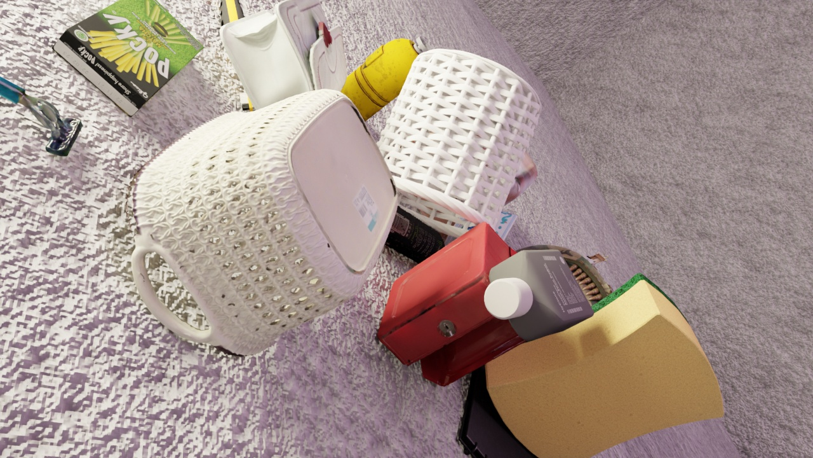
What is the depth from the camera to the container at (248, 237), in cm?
51.2
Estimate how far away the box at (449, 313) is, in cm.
67.6
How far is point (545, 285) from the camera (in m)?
0.564
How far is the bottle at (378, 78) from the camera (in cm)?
86.2
